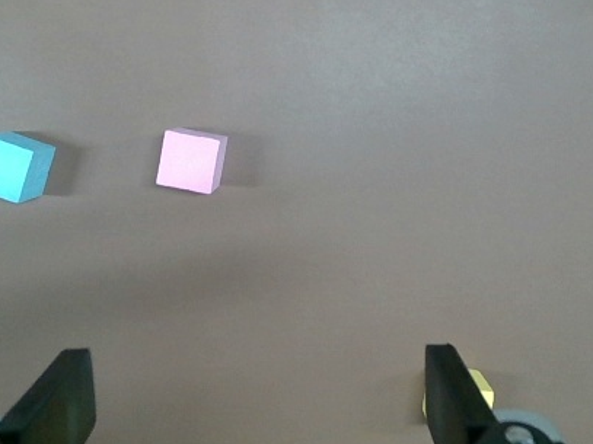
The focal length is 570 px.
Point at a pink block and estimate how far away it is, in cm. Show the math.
Pixel: (193, 155)
Edge pixels: (162, 155), (222, 166)
Apparent size = √((222 − 162)² + (166 − 155)²) = 61 px
True size ≈ 6.5 cm
Distance = focal length × true size / apparent size = 570 × 6.5 / 61 = 60.7 cm
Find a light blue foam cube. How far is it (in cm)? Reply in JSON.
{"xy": [10, 169], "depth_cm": 61.1}
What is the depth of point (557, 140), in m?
0.66
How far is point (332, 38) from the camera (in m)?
0.65
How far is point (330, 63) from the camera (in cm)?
65.7
